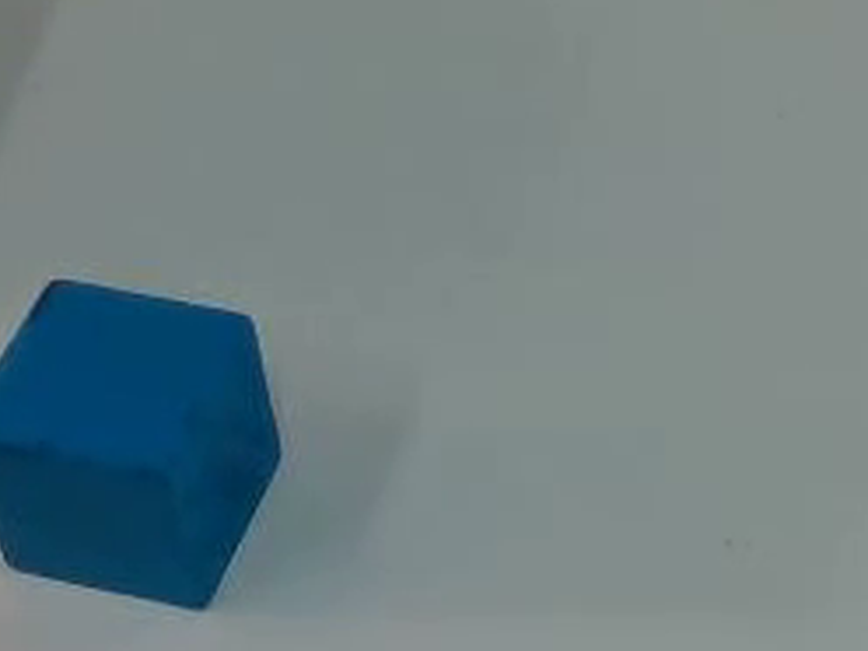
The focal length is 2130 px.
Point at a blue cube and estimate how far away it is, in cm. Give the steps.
Location: (120, 442)
Endpoints: (91, 587), (148, 299)
Size in the image = sqrt((148 - 91)^2 + (587 - 299)^2) = 294 px
Real size ≈ 6.6 cm
Depth = focal length * real size / size in the image = 2130 * 6.6 / 294 = 47.8 cm
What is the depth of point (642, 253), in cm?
54.8
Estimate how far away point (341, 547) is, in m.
0.49
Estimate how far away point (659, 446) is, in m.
0.51
